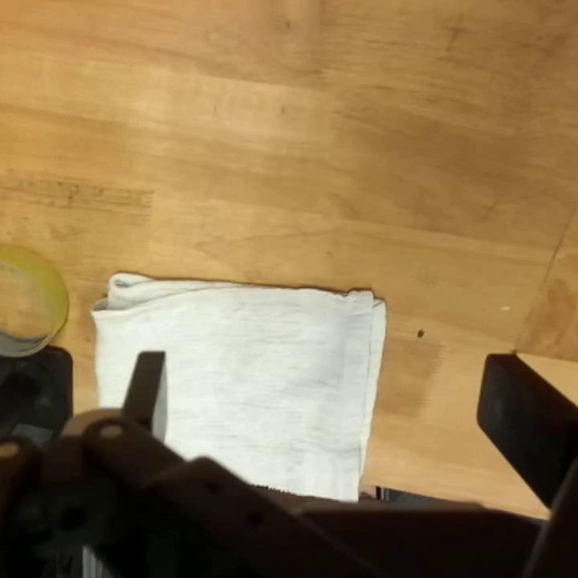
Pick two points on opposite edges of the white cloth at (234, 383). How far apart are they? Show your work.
Physical size ≈ 21.2 cm
Edge pixels: (96, 371), (375, 397)
Size in pixels = sqrt((375 - 96)^2 + (397 - 371)^2) = 280 px
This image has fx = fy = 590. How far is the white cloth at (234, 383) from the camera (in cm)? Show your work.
Distance = focal length * physical size / size in pixels = 590 * 21.2 / 280 = 44.7 cm
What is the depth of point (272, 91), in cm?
35.4
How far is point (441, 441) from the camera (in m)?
0.453
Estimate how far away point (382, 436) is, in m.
0.461
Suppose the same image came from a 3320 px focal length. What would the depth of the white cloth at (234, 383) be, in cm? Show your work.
Distance = focal length * physical size / size in pixels = 3320 * 21.2 / 280 = 251.4 cm
